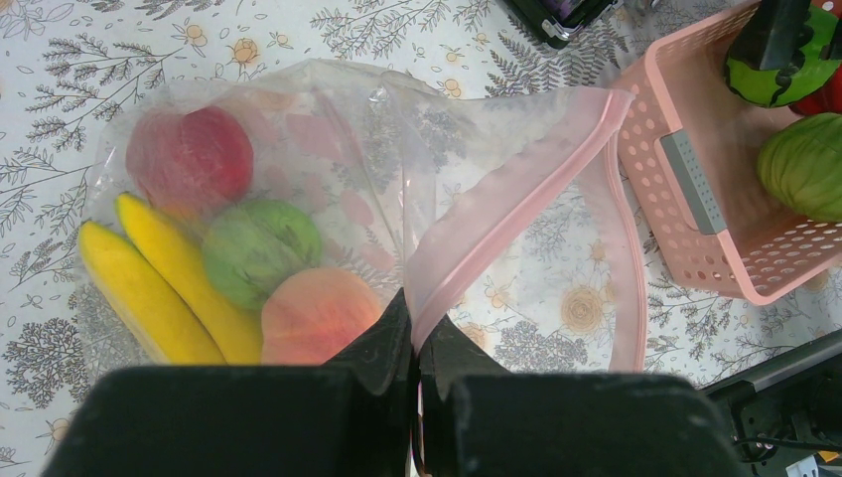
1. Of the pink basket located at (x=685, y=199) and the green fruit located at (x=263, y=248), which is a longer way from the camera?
The pink basket
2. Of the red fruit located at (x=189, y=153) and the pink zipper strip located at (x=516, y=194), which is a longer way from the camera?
The red fruit
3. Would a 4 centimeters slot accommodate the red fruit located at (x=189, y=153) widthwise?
Nope
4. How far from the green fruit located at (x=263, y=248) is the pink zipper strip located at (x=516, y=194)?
19.1 centimeters
